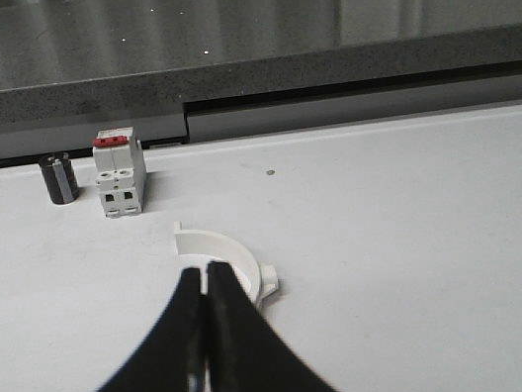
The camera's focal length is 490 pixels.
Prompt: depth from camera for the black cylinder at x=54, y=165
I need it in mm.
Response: Close to 474 mm.

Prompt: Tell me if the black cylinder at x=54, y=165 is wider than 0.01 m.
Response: yep

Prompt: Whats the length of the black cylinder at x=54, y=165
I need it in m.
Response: I make the black cylinder at x=54, y=165 about 0.051 m.

